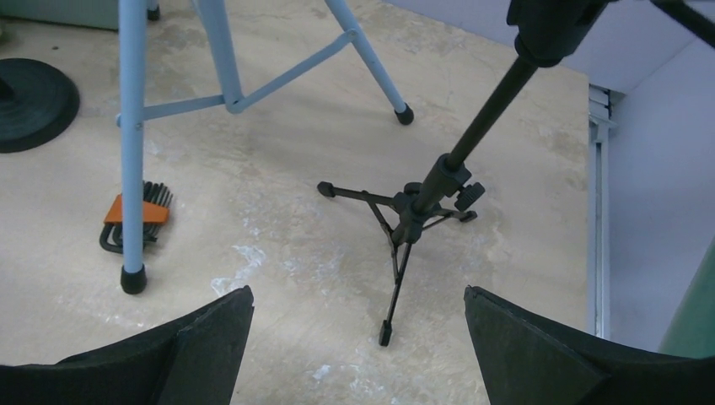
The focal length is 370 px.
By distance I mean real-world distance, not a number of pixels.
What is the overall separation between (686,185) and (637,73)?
0.716 ft

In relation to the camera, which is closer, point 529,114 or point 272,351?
point 272,351

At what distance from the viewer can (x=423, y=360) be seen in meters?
0.336

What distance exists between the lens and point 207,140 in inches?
15.48

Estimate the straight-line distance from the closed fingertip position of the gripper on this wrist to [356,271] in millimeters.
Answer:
216

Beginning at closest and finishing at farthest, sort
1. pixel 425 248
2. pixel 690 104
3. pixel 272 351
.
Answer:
pixel 272 351 → pixel 425 248 → pixel 690 104

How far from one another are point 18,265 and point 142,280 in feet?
0.362

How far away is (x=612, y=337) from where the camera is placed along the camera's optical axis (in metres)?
0.398

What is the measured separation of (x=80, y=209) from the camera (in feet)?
1.119

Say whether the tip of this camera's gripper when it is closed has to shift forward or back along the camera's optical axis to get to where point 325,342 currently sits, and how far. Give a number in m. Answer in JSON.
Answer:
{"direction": "forward", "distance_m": 0.182}

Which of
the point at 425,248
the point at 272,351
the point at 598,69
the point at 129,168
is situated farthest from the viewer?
the point at 598,69

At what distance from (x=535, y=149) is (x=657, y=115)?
17.3 cm

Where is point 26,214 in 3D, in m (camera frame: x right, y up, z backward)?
(-0.310, -0.007, -0.332)

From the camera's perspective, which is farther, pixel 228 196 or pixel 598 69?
pixel 598 69

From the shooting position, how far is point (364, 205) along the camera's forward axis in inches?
15.43

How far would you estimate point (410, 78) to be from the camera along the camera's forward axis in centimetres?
48.1

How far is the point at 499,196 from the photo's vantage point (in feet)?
1.397

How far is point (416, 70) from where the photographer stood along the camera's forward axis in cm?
48.8

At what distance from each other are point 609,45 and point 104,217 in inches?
25.51

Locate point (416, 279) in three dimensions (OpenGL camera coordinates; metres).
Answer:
(0.052, -0.073, -0.367)

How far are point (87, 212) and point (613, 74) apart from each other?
687mm

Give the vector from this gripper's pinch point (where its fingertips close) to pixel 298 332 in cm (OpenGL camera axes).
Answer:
(-5.6, -7.6, -18.2)

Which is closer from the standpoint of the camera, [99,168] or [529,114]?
[99,168]

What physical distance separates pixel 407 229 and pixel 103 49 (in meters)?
0.413

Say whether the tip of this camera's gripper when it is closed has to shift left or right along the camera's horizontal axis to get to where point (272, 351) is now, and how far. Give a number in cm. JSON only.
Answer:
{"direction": "left", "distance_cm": 7.7}

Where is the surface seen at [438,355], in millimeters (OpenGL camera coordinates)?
(69, -138, -340)

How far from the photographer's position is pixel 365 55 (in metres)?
0.336
